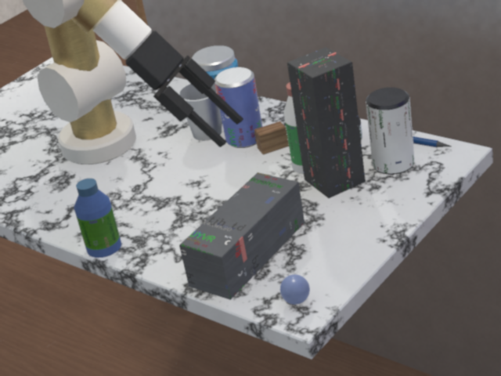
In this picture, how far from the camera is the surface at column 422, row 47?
Around 1.96 m
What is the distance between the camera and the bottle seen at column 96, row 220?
Around 1.51 m
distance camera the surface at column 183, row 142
Around 1.80 m
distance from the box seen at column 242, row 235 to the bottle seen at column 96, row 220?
Around 0.24 m
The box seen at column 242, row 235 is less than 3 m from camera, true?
Yep
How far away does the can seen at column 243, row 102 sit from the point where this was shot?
Around 1.70 m
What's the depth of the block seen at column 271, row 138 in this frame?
Around 1.71 m
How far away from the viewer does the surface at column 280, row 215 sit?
Around 1.48 m
